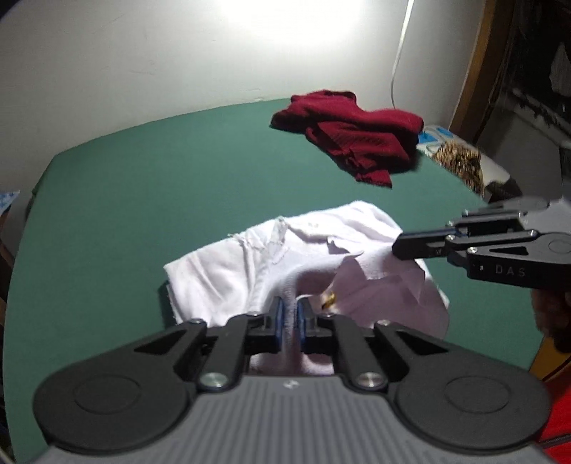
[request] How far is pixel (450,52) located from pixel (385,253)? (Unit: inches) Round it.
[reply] 50 inches
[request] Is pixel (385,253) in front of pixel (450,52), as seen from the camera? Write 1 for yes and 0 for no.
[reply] 1
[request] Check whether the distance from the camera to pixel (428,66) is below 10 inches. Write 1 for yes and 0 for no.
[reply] 0
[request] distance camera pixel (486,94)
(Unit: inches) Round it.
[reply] 44 inches
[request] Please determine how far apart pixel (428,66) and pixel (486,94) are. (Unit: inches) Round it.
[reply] 25 inches
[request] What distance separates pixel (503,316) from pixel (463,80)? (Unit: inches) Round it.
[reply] 55 inches
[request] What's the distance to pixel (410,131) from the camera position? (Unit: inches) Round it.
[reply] 17 inches
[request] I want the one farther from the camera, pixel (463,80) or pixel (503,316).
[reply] Pixel (463,80)
